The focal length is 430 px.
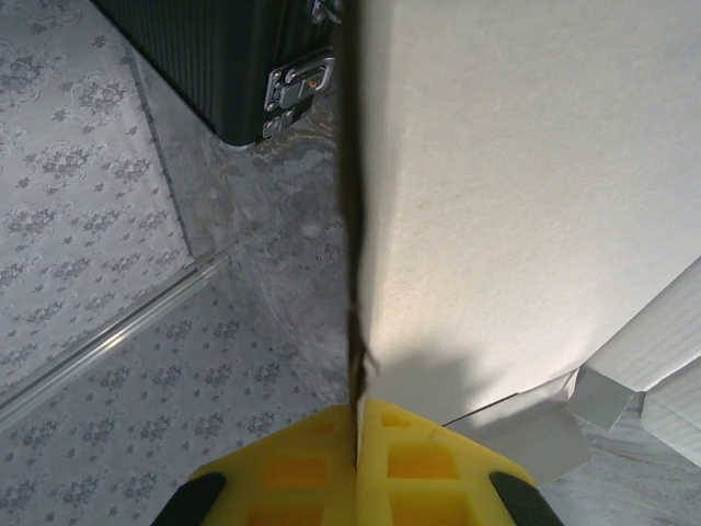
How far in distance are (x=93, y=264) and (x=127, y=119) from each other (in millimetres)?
242

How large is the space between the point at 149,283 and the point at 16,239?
276mm

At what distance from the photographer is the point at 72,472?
0.66 meters

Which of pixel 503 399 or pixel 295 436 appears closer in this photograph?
pixel 295 436

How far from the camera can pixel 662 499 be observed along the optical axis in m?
0.26

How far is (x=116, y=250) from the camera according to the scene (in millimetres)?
644

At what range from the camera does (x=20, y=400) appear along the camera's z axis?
681 millimetres

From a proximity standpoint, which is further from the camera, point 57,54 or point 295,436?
point 57,54

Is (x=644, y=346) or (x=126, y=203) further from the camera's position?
(x=126, y=203)

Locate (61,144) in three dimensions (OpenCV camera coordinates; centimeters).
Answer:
(-31.5, -13.0, 46.0)

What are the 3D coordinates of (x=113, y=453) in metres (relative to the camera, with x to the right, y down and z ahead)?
(-0.386, 0.306, 0.684)

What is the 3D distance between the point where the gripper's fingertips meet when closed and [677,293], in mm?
153

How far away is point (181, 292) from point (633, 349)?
770 mm

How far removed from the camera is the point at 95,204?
55.2 cm

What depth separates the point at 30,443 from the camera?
0.67 m

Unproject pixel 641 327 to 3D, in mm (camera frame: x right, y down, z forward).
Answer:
(131, 29, 192)

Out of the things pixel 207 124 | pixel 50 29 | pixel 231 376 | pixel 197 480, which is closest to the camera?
pixel 197 480

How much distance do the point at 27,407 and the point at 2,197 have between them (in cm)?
41.4

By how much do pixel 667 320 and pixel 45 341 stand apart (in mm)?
788

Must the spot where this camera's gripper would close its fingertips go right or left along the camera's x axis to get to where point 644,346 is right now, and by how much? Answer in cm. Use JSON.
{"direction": "right", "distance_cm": 13.6}

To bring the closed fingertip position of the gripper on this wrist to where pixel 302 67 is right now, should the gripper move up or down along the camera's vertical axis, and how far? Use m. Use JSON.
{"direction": "up", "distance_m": 0.126}

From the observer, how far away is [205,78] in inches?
7.96

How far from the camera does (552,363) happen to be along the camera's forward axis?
19.7cm

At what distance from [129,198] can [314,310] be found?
12.55 inches

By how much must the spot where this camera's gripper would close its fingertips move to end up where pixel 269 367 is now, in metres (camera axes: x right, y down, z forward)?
(-0.152, 0.156, 0.694)

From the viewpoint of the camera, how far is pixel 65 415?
2.290 feet

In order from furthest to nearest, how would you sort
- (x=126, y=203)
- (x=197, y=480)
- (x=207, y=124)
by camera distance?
(x=126, y=203) → (x=207, y=124) → (x=197, y=480)
